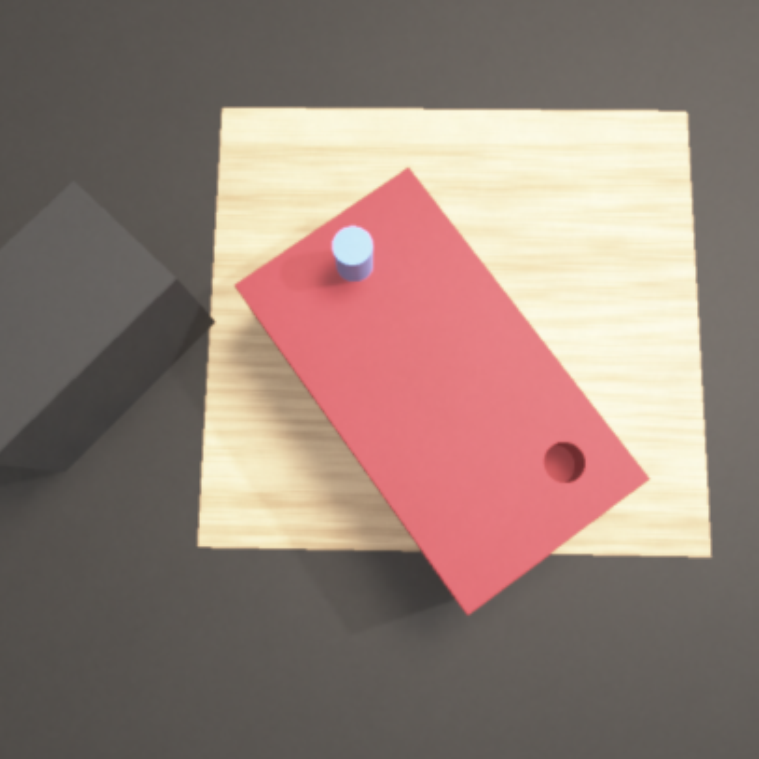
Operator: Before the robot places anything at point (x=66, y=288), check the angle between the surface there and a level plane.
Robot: 0 deg
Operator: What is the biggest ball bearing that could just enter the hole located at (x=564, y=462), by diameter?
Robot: 18 millimeters
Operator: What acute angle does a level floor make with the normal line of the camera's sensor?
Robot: 79 deg
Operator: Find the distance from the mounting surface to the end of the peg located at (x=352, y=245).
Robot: 22 millimeters
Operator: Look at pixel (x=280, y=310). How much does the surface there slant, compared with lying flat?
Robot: 0 deg
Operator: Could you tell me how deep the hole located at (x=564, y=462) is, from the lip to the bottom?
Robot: 17 millimeters
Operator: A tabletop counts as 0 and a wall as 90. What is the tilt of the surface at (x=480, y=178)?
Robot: 0 deg
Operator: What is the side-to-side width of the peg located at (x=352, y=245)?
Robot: 17 millimeters
